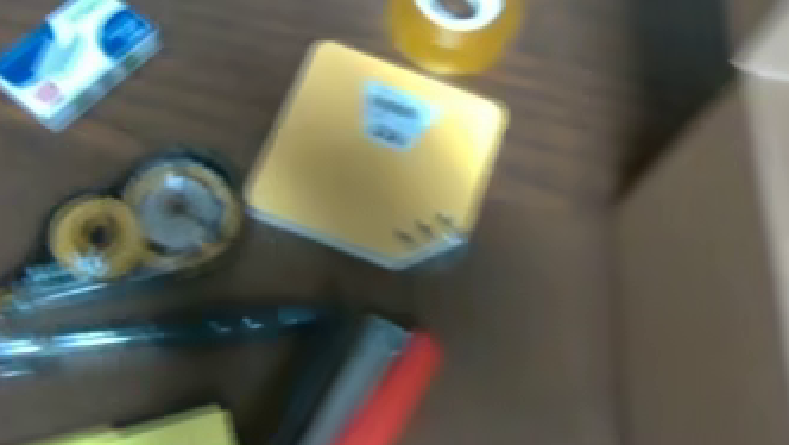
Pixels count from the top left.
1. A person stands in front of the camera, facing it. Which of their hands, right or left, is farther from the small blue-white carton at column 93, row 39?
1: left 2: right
1
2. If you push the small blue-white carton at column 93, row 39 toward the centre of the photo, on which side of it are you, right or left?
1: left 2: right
1
